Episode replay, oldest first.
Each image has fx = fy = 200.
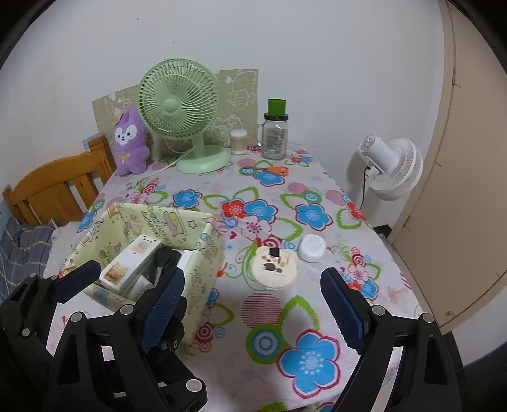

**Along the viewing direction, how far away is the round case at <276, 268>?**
about 29.1 cm

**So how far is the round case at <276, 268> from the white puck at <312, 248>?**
about 6.9 cm

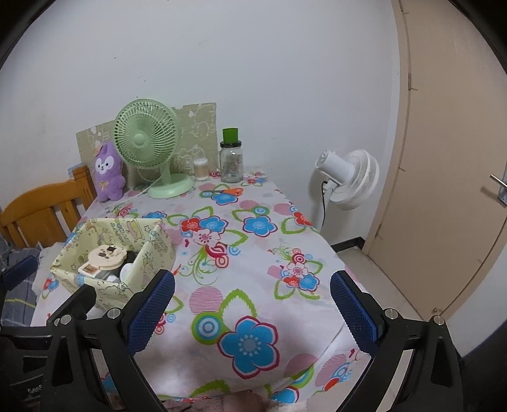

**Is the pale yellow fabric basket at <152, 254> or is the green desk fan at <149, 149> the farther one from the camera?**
the green desk fan

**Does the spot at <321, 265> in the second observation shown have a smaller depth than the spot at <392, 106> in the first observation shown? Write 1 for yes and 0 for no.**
1

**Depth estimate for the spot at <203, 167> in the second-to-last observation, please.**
about 52.6 cm

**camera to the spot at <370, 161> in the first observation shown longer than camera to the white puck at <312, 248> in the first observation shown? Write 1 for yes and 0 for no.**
1

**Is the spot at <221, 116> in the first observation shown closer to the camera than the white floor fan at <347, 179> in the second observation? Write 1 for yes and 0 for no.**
1

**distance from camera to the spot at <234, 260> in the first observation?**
about 31.4 cm

